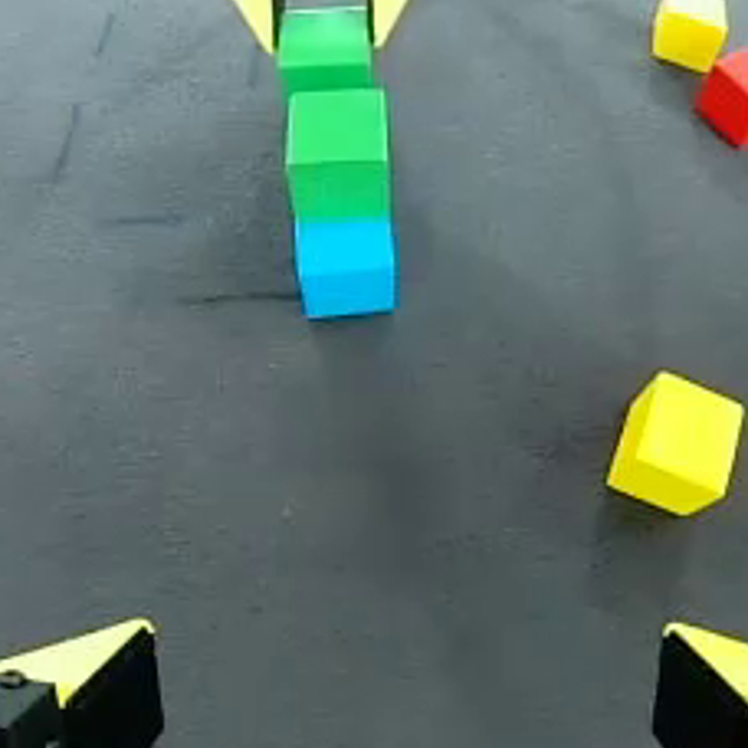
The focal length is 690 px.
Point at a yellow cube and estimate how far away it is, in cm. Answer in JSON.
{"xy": [690, 24], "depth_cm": 27.2}
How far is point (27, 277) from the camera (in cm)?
24.1
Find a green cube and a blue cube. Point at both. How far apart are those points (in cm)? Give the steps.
Green cube: at (342, 123), depth ~ 19.7 cm
Blue cube: at (342, 254), depth ~ 21.2 cm
Difference across the image ~ 3.8 cm
Depth difference = 21.2 - 19.7 = 1.5 cm
Distance = sqrt(difference across the image**2 + depth difference**2) = sqrt(3.8**2 + 1.5**2) = 4.1 cm
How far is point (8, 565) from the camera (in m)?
0.20
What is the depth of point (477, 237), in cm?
25.0
